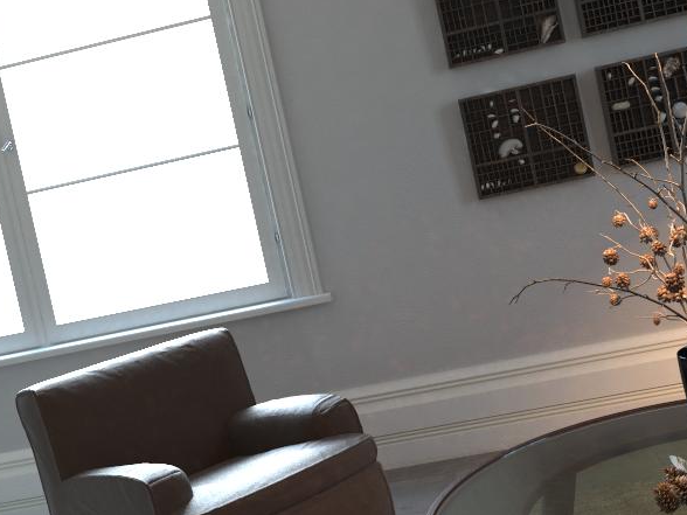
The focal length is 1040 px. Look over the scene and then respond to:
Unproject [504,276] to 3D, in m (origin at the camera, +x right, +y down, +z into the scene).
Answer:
(0.66, 0.08, 4.29)

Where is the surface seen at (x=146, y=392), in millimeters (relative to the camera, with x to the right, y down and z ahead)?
(-659, 453, 3464)

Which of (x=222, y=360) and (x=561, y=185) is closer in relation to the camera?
(x=222, y=360)

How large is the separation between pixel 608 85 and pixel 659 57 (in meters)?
0.24

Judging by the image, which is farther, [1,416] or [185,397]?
[1,416]

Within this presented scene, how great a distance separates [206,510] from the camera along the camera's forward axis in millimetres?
2833

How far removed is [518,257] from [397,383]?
72 cm

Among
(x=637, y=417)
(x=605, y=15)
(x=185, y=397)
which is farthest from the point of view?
(x=605, y=15)

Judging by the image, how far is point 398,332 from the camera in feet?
14.3

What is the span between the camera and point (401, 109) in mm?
4255

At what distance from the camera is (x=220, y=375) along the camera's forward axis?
366 centimetres

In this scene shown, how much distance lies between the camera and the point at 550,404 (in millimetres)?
4276

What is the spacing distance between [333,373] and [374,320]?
29cm

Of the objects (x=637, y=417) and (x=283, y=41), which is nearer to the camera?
(x=637, y=417)

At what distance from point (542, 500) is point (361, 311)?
2163mm

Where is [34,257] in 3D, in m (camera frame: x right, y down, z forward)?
(-1.36, 0.00, 4.52)

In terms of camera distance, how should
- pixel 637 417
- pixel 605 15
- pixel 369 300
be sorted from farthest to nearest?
pixel 369 300, pixel 605 15, pixel 637 417

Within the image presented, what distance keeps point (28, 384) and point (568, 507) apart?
301cm

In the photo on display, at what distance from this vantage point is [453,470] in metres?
4.19

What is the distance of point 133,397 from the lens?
11.2ft

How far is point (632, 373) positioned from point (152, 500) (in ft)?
7.18

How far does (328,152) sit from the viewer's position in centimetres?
430

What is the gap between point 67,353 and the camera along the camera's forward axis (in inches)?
175
